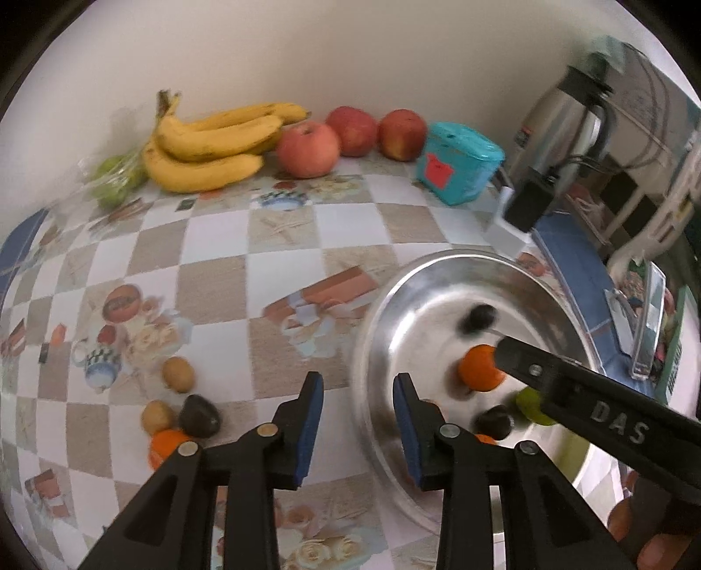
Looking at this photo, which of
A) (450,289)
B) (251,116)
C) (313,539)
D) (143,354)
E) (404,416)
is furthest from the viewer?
(251,116)

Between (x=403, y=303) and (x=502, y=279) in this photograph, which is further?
(x=502, y=279)

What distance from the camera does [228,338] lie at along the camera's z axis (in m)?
0.182

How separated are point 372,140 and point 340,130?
0.152 ft

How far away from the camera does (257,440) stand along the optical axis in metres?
0.071

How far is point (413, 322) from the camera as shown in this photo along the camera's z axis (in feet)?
0.681

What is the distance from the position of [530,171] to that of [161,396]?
39.5cm

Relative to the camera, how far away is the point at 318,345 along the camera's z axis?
0.627ft

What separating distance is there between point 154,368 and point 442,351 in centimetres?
22.7

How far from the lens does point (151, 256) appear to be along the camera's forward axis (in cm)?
20.3

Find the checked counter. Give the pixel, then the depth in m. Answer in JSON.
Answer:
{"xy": [284, 228], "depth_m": 0.239}

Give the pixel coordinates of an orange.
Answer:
(168, 445)

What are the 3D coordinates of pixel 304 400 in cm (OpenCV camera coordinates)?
(-1.9, 3.5, 9.8)

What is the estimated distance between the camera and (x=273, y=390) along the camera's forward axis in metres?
0.171

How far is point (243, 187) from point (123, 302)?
0.594 ft

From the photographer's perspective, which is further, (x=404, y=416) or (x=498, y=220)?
(x=498, y=220)

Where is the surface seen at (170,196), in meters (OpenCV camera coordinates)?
(-0.223, -0.136, 0.249)

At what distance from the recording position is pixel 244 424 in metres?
0.156

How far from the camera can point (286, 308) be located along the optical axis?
0.660 ft
